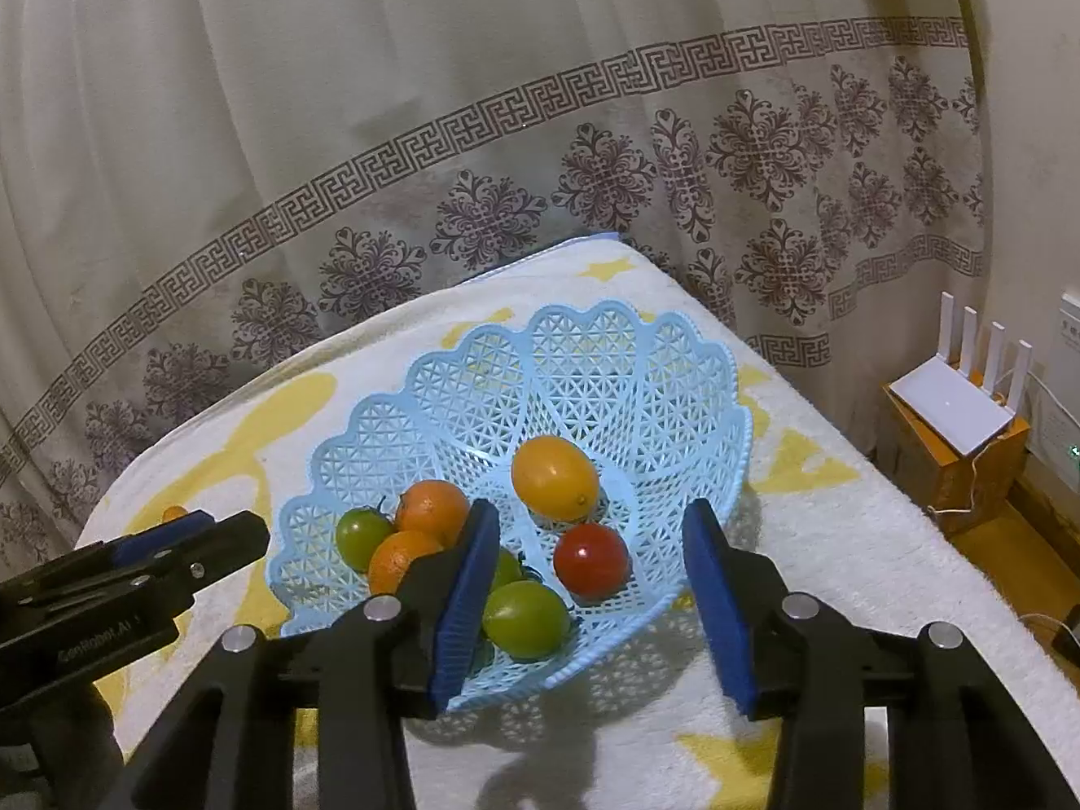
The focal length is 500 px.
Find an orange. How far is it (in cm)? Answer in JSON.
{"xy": [553, 477], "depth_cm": 20.5}
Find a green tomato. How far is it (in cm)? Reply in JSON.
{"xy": [526, 620], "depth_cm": 14.9}
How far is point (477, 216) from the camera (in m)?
0.560
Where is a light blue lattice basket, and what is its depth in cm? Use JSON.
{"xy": [643, 395], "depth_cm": 24.4}
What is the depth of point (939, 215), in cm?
67.7
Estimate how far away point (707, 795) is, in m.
0.110
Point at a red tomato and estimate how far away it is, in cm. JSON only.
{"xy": [590, 561], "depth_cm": 17.5}
